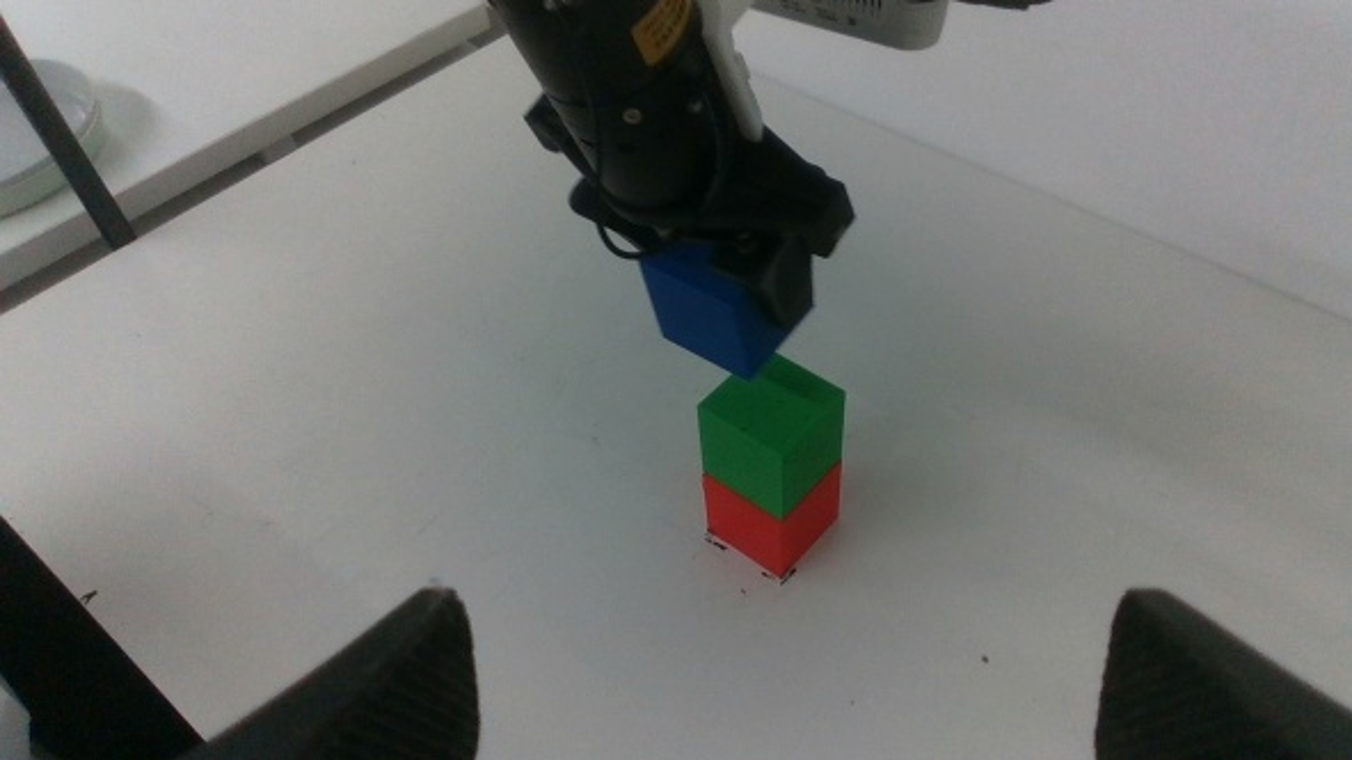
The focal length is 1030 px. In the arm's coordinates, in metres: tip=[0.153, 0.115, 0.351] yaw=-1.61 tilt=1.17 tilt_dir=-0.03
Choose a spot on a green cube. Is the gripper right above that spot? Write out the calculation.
Green cube: pixel (769, 417)
Spot straight below the gripper: below the image
Offset right in the image ≈ 0.006 m
Offset up in the image ≈ 0.269 m
Image right, in the arm's axes = (cos(yaw), sin(yaw)) = (cos(-1.61), sin(-1.61)) = (-0.039, -0.999)
Image up, in the arm's axes = (-sin(yaw), cos(yaw)) = (0.999, -0.039)
Move = offset right × image right + offset up × image up = 0.006 × (-0.039, -0.999) + 0.269 × (0.999, -0.039) = (0.268, -0.016) m
Target = tip + move = (0.153, 0.115) + (0.268, -0.016) = (0.421, 0.099) m
Length of the move = √(0.268² + (-0.016)²) = 0.268 m
Lined up (within 0.02 m)? 0.268 ≥ 0.02, so no
